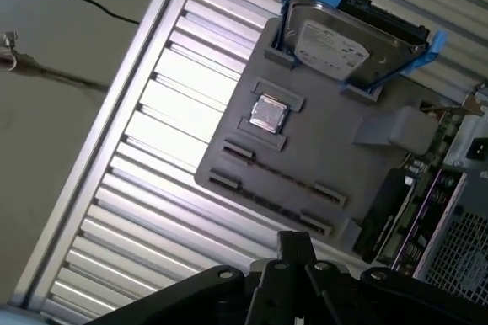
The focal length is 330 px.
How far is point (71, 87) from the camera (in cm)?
115.5
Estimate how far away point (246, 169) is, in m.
0.369
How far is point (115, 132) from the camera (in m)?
0.375
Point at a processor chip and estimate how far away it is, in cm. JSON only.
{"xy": [268, 114], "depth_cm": 35.9}
